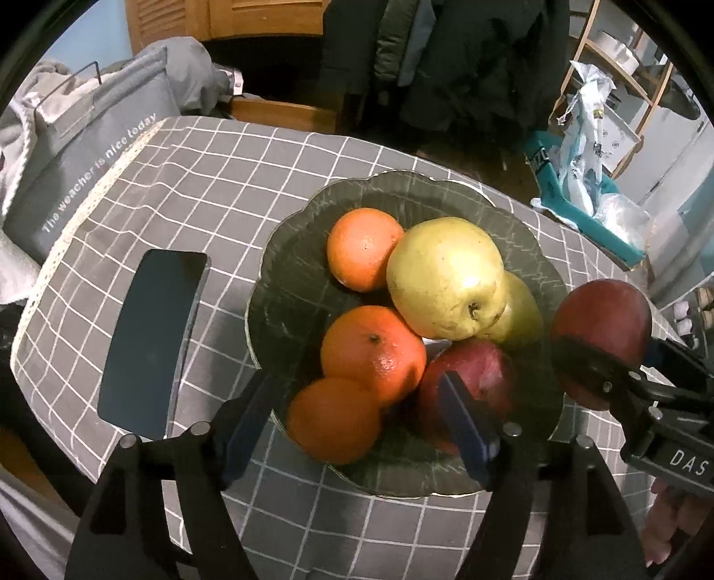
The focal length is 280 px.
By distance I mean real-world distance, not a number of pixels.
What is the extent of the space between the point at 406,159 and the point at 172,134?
12.16 inches

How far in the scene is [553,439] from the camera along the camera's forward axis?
0.162m

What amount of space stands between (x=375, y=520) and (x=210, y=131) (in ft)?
1.404

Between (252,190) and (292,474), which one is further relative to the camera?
(252,190)

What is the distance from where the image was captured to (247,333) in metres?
0.148

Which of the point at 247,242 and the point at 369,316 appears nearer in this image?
the point at 369,316

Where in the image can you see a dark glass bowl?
(290, 308)

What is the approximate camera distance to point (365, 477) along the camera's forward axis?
0.424ft

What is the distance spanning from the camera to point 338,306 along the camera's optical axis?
0.208 meters

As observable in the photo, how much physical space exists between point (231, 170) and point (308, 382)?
236 millimetres

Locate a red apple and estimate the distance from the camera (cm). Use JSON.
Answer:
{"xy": [478, 370], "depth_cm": 14.2}

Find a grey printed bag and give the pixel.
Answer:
(89,170)

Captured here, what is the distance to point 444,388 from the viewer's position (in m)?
0.101

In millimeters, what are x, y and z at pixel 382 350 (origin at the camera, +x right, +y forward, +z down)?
(15, 150, 28)

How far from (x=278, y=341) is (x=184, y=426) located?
101mm

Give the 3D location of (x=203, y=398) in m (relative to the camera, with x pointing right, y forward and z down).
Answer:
(-0.111, 0.170, 0.071)

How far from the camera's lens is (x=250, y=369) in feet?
0.613

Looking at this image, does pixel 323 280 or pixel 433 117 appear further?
pixel 433 117

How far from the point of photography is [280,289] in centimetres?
18.1

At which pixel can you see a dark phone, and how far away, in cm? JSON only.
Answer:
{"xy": [152, 339], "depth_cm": 17.1}

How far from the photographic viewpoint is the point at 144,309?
0.589ft
